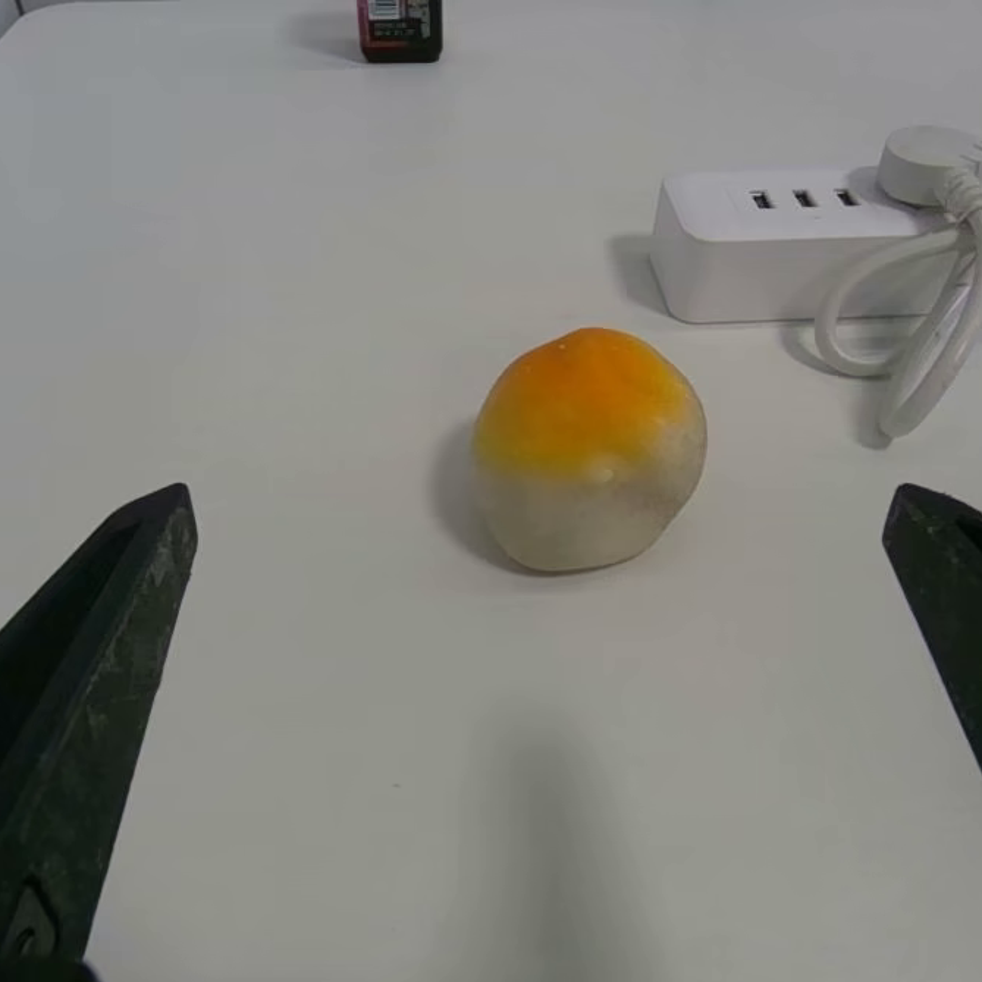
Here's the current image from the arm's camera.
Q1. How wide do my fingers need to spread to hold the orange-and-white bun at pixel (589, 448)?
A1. around 5.5 centimeters

